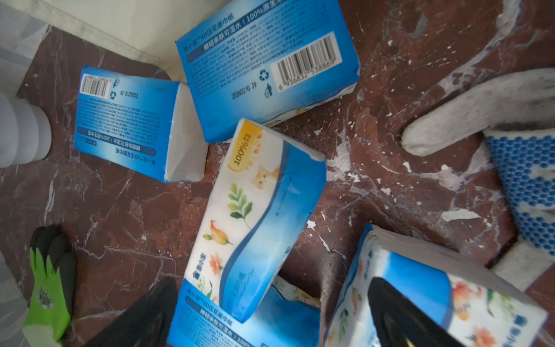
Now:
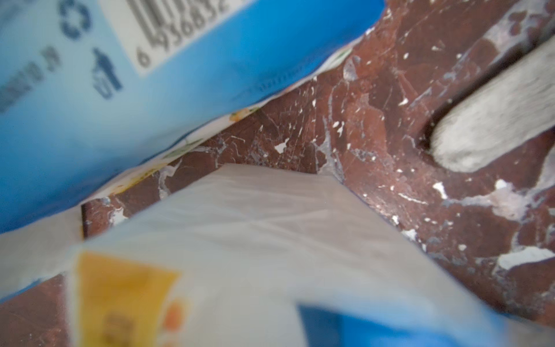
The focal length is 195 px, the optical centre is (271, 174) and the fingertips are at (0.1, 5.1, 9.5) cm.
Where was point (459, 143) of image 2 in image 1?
[418, 139]
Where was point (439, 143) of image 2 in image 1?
[405, 138]
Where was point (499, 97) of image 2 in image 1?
[442, 116]
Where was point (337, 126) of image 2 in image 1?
[350, 123]
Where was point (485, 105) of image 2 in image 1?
[434, 120]
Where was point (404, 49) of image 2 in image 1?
[391, 87]
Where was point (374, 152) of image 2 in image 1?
[369, 140]
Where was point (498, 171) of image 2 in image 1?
[443, 159]
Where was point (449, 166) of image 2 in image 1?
[409, 151]
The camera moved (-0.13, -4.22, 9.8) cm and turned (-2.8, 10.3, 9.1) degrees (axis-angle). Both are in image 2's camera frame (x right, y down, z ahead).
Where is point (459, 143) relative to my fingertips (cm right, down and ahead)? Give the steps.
In image 1: (418, 139)
Lens distortion: small
Corrected for the turn = (418, 139) rotated by (2.8, -10.3, -9.1) degrees = (363, 115)
Shift in x = 363 - 459 = -96 px
Pixels from centre = 363 - 271 = 92 px
Depth = (focal length * move right - pixels from centre * move ahead) / shift = (195 * (-0.13) - 92 * 9.8) / (-96) = (-25.35 - 901.6) / (-96) = -926.95 / (-96) = 9.7 cm
Right of the camera ≈ 9.4 cm
Down from the camera ≈ -1.4 cm
From the fingertips = (right, down, depth) - fingertips = (9.4, -1.4, 9.7) - (0.1, 5.1, 9.5) = (9.3, -6.5, 0.2) cm
If I closed now, would that point be between the fingertips? no
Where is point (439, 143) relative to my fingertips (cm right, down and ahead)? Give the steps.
In image 1: (405, 138)
Lens distortion: small
Corrected for the turn = (405, 138) rotated by (2.8, -10.3, -9.1) degrees = (353, 115)
Shift in x = 353 - 439 = -86 px
Pixels from centre = 353 - 271 = 82 px
Depth = (focal length * move right - pixels from centre * move ahead) / shift = (195 * (-0.13) - 82 * 9.8) / (-86) = (-25.35 - 803.6) / (-86) = -828.95 / (-86) = 9.6 cm
Right of the camera ≈ 8.4 cm
Down from the camera ≈ -1.4 cm
From the fingertips = (right, down, depth) - fingertips = (8.4, -1.4, 9.6) - (0.1, 5.1, 9.5) = (8.3, -6.5, 0.1) cm
If I closed now, would that point be between the fingertips? no
